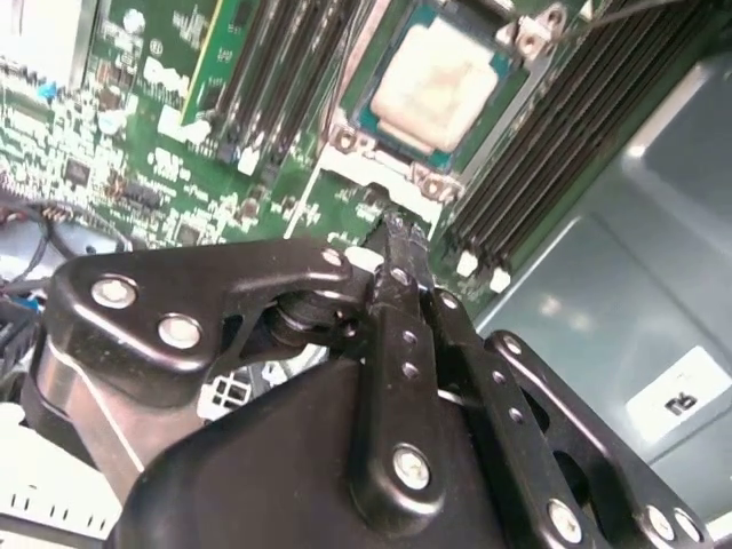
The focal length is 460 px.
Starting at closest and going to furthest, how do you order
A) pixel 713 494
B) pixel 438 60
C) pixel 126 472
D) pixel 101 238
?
pixel 126 472, pixel 713 494, pixel 438 60, pixel 101 238

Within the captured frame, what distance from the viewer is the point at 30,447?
0.676 feet

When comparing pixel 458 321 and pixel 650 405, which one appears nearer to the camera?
pixel 458 321

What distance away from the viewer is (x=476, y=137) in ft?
0.675

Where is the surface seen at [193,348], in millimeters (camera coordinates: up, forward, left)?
(-11, 68, 25)

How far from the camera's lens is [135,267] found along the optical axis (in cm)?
7.6

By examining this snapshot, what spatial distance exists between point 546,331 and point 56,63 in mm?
239

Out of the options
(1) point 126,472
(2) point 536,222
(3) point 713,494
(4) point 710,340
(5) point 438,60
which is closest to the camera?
(1) point 126,472

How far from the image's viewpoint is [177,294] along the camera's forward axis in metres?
0.076

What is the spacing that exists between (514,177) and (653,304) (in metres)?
0.083

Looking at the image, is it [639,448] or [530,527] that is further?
[639,448]

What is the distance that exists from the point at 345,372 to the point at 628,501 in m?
0.057

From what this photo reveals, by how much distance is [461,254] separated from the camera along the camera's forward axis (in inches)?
8.88

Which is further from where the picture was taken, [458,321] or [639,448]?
[639,448]

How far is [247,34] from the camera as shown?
179 millimetres

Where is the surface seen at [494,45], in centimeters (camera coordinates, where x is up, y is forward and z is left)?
(9.2, 18.2, -5.3)

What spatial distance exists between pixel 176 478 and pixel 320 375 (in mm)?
32

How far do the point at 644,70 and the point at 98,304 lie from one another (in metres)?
0.220

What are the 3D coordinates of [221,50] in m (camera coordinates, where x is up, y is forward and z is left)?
(0.082, 0.167, 0.053)

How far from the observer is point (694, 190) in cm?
16.8

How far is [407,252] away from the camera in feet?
0.472

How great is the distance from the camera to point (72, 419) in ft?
0.228

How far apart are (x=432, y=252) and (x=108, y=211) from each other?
168 mm
